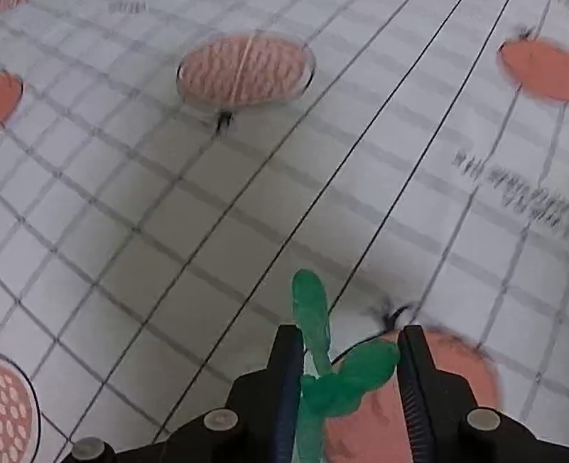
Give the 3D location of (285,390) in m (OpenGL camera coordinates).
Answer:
(0.000, -0.034, -0.091)

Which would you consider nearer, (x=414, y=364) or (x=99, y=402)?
(x=414, y=364)

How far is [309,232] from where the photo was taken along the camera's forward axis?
0.18 m

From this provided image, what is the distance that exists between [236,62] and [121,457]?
20.1 centimetres

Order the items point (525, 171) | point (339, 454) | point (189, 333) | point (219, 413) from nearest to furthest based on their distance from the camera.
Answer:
point (219, 413) → point (339, 454) → point (189, 333) → point (525, 171)

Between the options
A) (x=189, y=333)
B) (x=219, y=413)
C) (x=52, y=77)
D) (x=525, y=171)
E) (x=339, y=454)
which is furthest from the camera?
(x=52, y=77)

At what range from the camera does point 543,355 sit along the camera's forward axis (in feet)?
0.49

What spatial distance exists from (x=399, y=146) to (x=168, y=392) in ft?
0.48

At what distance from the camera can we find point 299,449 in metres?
0.11

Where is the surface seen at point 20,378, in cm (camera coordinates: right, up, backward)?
(-11.4, -6.1, -15.4)

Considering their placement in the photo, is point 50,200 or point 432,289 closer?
point 432,289

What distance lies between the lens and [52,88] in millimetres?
225

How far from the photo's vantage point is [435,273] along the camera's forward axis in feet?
0.55

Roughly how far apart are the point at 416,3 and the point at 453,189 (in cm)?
14.5

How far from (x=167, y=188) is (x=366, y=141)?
94mm

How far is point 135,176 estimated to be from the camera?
19.4cm

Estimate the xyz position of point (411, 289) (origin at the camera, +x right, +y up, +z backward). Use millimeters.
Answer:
(49, -23, -165)

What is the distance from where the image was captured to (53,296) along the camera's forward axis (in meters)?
0.17

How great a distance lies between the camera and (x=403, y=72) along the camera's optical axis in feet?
0.72

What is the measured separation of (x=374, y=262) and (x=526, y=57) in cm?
17.4

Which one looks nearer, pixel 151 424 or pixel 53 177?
pixel 151 424

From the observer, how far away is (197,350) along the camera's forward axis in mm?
158

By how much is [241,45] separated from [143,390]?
0.602 feet
